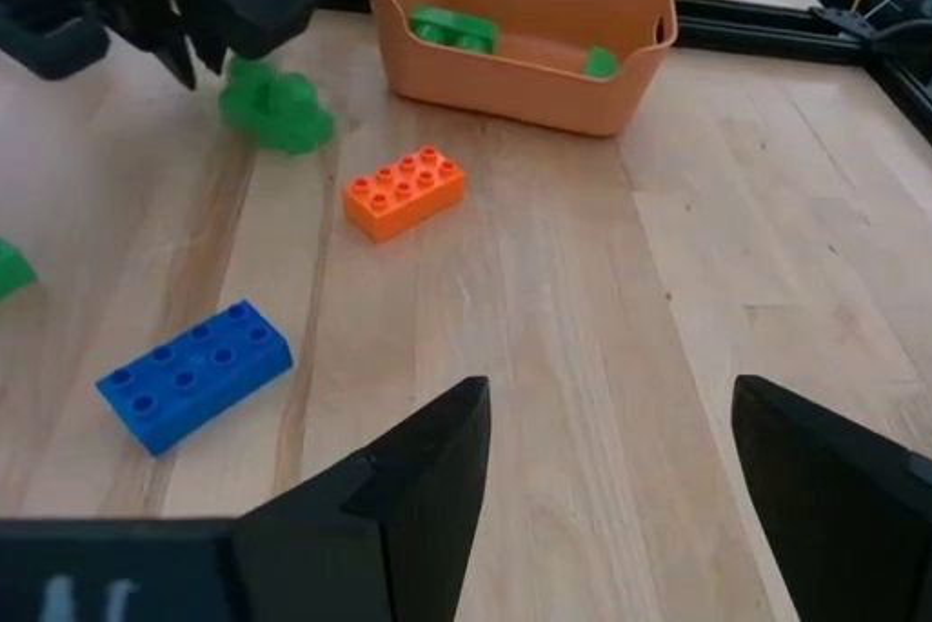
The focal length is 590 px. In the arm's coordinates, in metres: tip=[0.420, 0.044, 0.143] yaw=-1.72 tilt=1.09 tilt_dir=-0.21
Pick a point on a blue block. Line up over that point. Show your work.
Blue block: pixel (180, 384)
Where the gripper would land: (532, 615)
Error right in the image: about -0.145 m
Error up in the image: about 0.070 m
Image right, in the arm's axes = (cos(yaw), sin(yaw)) = (cos(-1.72), sin(-1.72)) = (-0.149, -0.989)
Image up, in the arm's axes = (-sin(yaw), cos(yaw)) = (0.989, -0.149)
Move = error right * image right + error up * image up = -0.145 * (-0.149, -0.989) + 0.070 * (0.989, -0.149) = (0.091, 0.133) m
Target = tip + move = (0.420, 0.044) + (0.091, 0.133) = (0.511, 0.177) m
Distance to move = sqrt(0.091^2 + 0.133^2) = 0.161 m
Already lined up (within 0.02 m)? 0.161 >= 0.02, so no
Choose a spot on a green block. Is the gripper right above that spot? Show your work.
Green block: pixel (444, 28)
Where the gripper would land: (532, 615)
Error right in the image: about -0.081 m
Error up in the image: about 0.376 m
Image right, in the arm's axes = (cos(yaw), sin(yaw)) = (cos(-1.72), sin(-1.72)) = (-0.149, -0.989)
Image up, in the arm's axes = (-sin(yaw), cos(yaw)) = (0.989, -0.149)
Move = error right * image right + error up * image up = -0.081 * (-0.149, -0.989) + 0.376 * (0.989, -0.149) = (0.384, 0.024) m
Target = tip + move = (0.420, 0.044) + (0.384, 0.024) = (0.804, 0.068) m
Distance to move = sqrt(0.384^2 + 0.024^2) = 0.385 m
Lined up (within 0.02 m)? 0.385 >= 0.02, so no
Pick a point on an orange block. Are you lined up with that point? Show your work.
Orange block: pixel (415, 186)
Where the gripper would land: (532, 615)
Error right in the image: about -0.075 m
Error up in the image: about 0.209 m
Image right, in the arm's axes = (cos(yaw), sin(yaw)) = (cos(-1.72), sin(-1.72)) = (-0.149, -0.989)
Image up, in the arm's axes = (-sin(yaw), cos(yaw)) = (0.989, -0.149)
Move = error right * image right + error up * image up = -0.075 * (-0.149, -0.989) + 0.209 * (0.989, -0.149) = (0.218, 0.043) m
Target = tip + move = (0.420, 0.044) + (0.218, 0.043) = (0.638, 0.087) m
Distance to move = sqrt(0.218^2 + 0.043^2) = 0.222 m
Lined up (within 0.02 m)? 0.222 >= 0.02, so no
